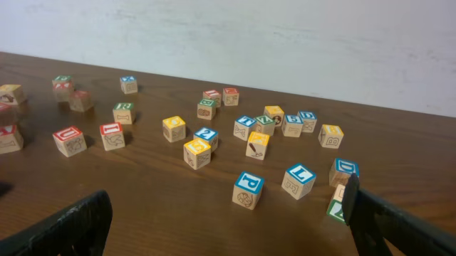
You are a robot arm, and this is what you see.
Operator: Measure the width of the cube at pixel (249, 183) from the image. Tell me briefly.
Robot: That'd be about 3.3 centimetres.
